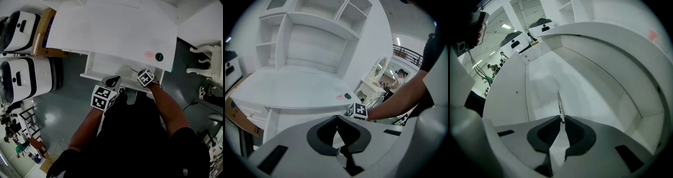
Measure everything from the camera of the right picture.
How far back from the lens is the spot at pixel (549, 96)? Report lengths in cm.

Close to 15.0 centimetres.

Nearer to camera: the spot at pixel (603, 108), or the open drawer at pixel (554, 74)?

The spot at pixel (603, 108), by the look of it.

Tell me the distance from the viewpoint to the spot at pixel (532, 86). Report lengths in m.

Estimated at 0.184 metres.

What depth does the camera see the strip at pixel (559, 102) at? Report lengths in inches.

Maybe 5.2 inches.

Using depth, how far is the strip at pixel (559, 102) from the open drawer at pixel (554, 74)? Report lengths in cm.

About 10.4 centimetres.

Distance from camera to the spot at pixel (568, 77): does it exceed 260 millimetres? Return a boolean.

false

